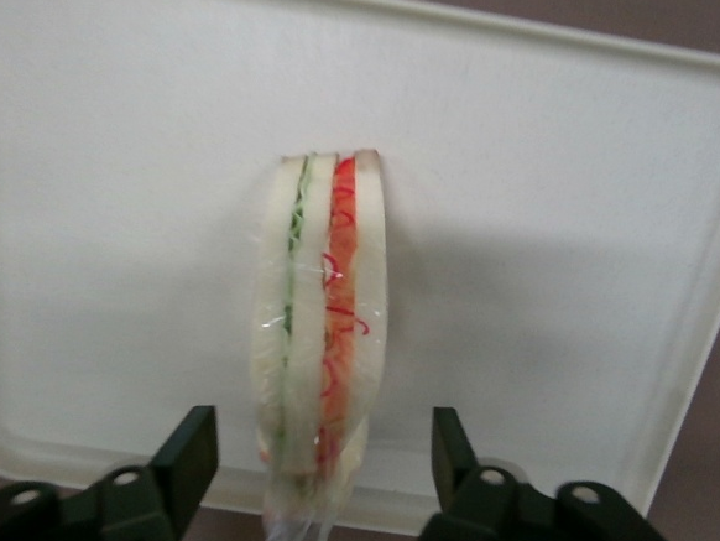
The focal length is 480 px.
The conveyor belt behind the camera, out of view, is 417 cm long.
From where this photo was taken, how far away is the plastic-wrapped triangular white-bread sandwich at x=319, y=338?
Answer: The plastic-wrapped triangular white-bread sandwich at x=319, y=338 sits about 170mm away.
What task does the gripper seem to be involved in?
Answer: It seems to be picking up or placing a wrapped sandwich.
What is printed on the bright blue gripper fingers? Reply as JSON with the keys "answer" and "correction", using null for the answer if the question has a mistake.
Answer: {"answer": null, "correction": "The gripper fingers are black, not bright blue."}
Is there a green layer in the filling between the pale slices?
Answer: Yes, a thin green layer shows between two of the slices.
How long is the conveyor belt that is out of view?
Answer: The conveyor belt is 417 cm long.
